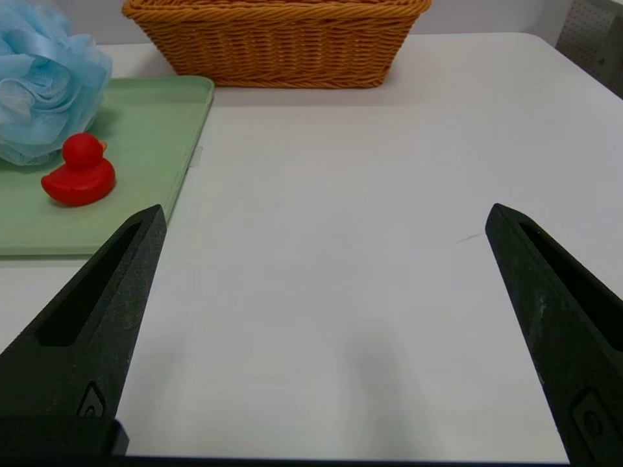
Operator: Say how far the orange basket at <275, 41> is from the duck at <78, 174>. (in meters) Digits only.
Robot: 0.224
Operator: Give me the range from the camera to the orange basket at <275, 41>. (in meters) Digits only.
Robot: 0.403
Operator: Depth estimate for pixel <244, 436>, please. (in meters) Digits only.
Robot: 0.179
